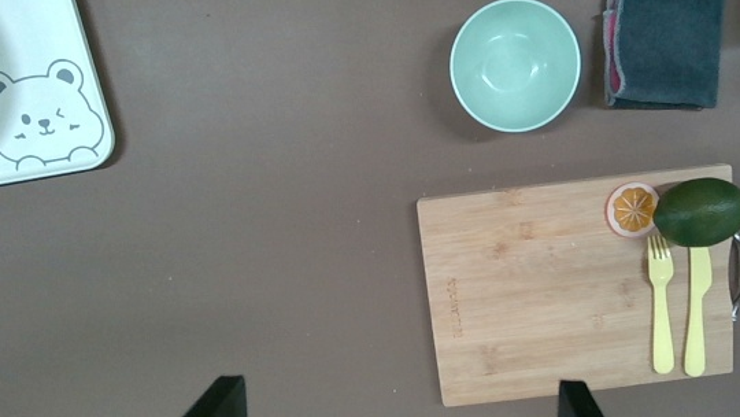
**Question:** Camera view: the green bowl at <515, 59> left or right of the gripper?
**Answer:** right

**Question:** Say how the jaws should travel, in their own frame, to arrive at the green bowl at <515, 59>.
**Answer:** right 8.7 centimetres, up 15.5 centimetres, forward 37.8 centimetres

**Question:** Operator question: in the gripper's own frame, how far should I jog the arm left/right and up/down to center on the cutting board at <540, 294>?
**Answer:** right 12.0 centimetres, down 8.8 centimetres

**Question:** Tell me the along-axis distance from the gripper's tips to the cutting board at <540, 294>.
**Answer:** ~39.6 centimetres

